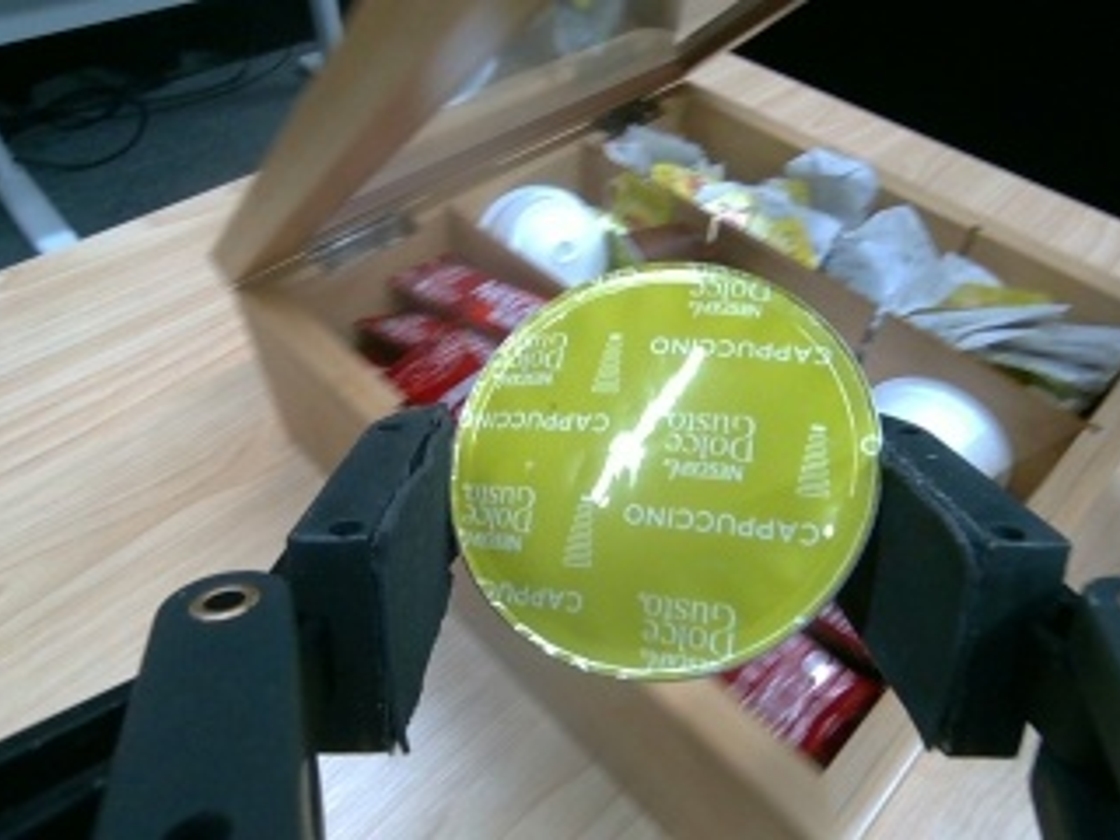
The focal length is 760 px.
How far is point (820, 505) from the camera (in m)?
0.079
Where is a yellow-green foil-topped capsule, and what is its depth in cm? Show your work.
Pixel: (663, 481)
Edges: (456, 470), (876, 470)
Size in pixels = 876 − 456 = 420 px
Real size ≈ 4.6 cm
Distance from the camera = focal length × real size ÷ size in pixels = 760 × 4.6 ÷ 420 = 8.3 cm
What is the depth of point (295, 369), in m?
0.237
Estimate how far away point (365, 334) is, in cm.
27.2
